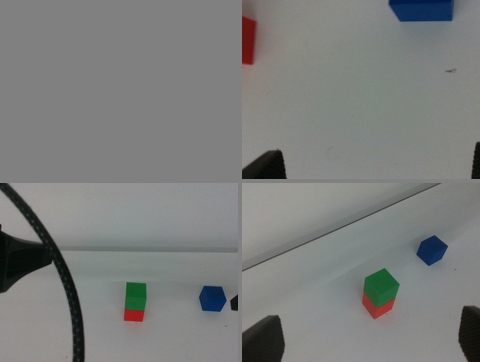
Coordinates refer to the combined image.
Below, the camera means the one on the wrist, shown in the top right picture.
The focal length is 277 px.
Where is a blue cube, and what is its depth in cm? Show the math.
Pixel: (422, 5)
Edges: (390, 6), (453, 6)
Size in the image = 453 - 390 = 63 px
Real size ≈ 5.2 cm
Depth = focal length × real size / size in the image = 277 × 5.2 / 63 = 22.9 cm
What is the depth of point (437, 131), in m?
0.269
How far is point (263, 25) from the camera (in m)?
0.321
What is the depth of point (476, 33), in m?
0.259
